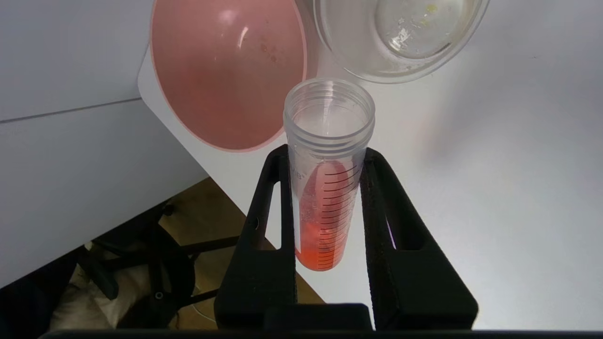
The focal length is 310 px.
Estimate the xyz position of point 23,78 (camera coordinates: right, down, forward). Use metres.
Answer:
(-0.256, -0.084, 0.275)

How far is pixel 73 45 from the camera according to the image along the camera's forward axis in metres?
0.288

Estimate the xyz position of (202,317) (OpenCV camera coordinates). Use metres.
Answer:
(-0.663, 0.988, 2.030)

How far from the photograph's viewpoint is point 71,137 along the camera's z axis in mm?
374

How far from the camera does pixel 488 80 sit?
0.224 m

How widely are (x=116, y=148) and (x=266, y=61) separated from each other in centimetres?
31.4

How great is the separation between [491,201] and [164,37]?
0.311 m

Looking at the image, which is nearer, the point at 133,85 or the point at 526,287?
the point at 526,287

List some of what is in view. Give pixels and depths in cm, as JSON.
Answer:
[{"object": "red tube", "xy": [325, 207], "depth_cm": 12.5}]

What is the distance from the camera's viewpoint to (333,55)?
270 mm

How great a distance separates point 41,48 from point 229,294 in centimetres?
32.3

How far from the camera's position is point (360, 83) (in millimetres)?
268

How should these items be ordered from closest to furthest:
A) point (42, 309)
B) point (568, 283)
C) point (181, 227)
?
point (568, 283) → point (42, 309) → point (181, 227)

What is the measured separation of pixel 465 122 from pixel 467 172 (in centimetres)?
4.1

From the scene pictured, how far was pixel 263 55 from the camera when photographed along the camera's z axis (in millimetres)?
291

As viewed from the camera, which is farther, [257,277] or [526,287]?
[526,287]

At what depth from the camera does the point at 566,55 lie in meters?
0.199

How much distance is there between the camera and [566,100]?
207 mm
